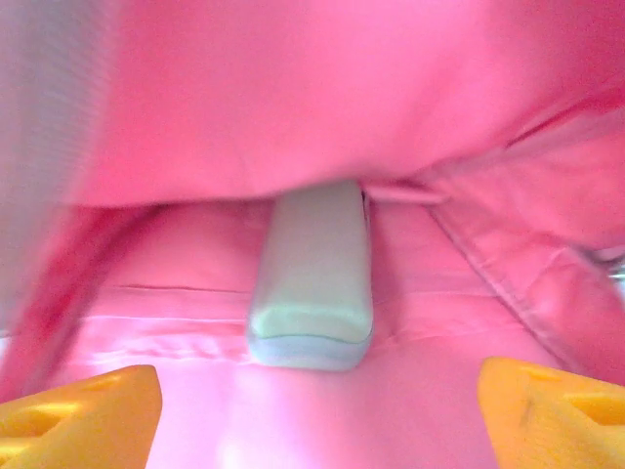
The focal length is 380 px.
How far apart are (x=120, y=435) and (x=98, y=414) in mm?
10

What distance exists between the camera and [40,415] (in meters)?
0.072

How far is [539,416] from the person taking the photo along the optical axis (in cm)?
7.0

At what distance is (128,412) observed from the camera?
0.080 m

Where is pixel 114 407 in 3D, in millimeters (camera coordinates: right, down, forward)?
(-40, 34, 75)

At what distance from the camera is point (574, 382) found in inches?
2.95

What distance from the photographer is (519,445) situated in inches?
3.03

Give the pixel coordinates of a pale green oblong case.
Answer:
(312,278)

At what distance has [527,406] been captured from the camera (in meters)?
0.073

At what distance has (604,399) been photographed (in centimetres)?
7.1

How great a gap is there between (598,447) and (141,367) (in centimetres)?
8.8

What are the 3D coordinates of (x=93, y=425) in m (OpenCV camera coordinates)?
(-0.040, 0.034, 0.068)

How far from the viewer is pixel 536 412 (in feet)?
0.231
